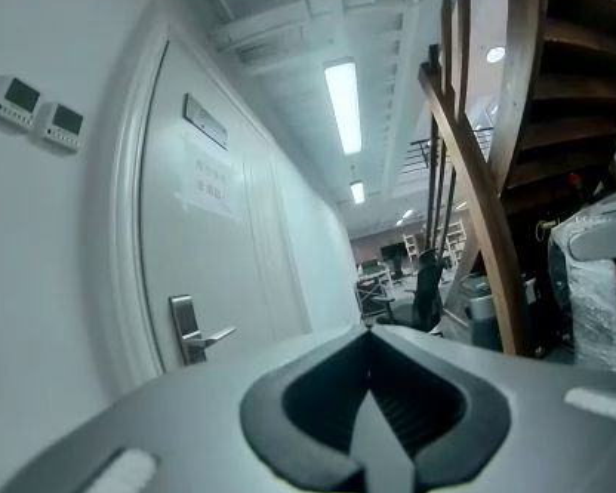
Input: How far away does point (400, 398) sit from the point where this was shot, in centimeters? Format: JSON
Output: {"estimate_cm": 7.8}
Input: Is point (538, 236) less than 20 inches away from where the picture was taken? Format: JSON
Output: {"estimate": false}
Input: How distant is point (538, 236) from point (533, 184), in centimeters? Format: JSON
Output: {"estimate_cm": 37.2}
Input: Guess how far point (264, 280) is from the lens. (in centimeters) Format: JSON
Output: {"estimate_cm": 102.6}
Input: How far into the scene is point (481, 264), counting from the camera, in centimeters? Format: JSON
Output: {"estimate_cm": 145.3}
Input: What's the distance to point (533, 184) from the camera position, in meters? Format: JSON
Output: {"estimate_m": 0.957}
